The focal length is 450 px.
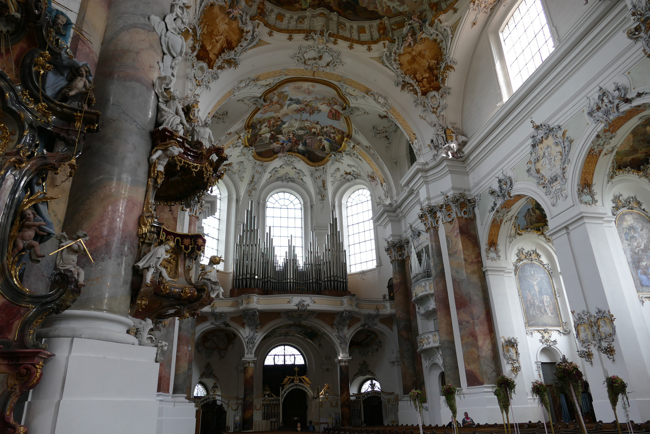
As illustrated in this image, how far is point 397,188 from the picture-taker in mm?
17391

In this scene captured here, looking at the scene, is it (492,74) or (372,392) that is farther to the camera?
(372,392)

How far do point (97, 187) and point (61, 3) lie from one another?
2.22 metres

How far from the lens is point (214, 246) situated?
64.2 feet

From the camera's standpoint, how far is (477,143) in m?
12.7

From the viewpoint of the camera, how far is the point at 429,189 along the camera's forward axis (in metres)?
13.9

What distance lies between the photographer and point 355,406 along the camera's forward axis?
17.0 m

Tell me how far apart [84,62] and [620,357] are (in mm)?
9389

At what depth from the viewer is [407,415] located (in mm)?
14812

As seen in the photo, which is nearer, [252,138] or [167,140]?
[167,140]

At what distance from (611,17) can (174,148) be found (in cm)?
840

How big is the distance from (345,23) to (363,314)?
10.4 m

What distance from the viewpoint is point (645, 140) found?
384 inches

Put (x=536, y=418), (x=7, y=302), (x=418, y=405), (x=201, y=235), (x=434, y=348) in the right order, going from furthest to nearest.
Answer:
(x=434, y=348) → (x=536, y=418) → (x=418, y=405) → (x=201, y=235) → (x=7, y=302)

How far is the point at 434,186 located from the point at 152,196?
33.1ft

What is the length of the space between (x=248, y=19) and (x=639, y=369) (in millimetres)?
12186

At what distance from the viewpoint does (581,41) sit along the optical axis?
30.4ft

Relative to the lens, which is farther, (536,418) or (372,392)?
(372,392)

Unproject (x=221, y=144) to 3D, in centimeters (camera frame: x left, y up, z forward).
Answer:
(387, 268, 1688)

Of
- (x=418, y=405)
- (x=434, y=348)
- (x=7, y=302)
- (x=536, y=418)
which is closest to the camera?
(x=7, y=302)

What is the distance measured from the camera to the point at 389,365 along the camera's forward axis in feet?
59.6

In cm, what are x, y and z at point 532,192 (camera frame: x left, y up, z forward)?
(-488, 57, 1063)

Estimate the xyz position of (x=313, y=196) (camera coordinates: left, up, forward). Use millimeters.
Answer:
(519, 973, 21312)
